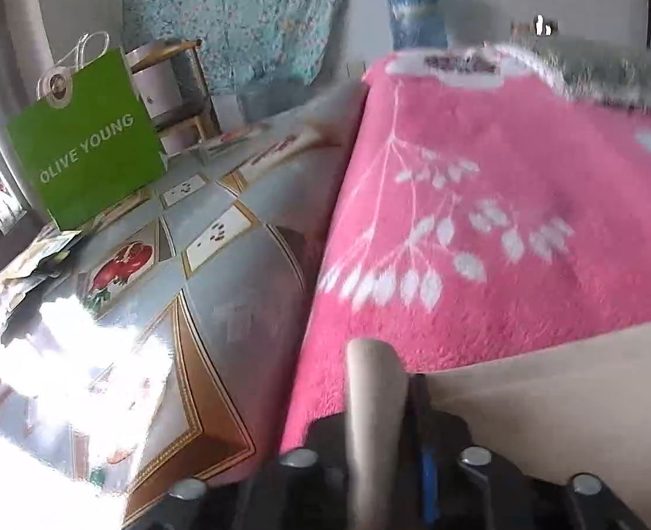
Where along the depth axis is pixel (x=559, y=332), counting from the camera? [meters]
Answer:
0.137 meters
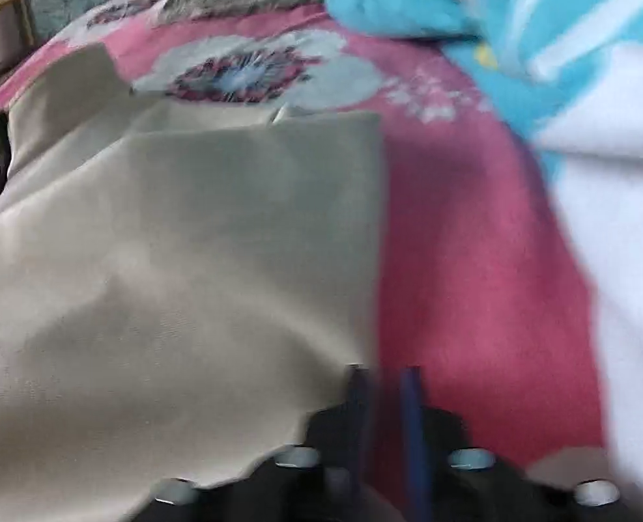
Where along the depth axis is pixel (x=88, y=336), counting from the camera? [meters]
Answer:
0.112 meters
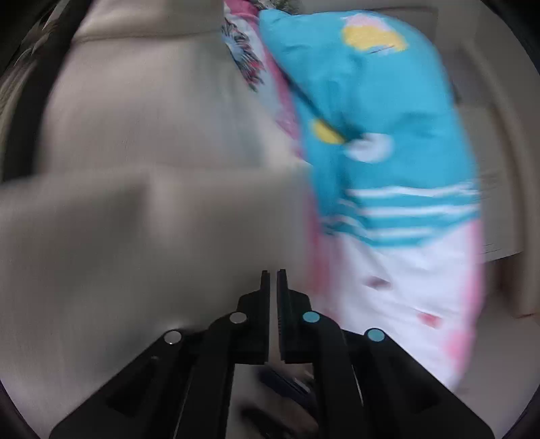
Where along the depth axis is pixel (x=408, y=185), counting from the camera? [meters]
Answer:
0.205 meters
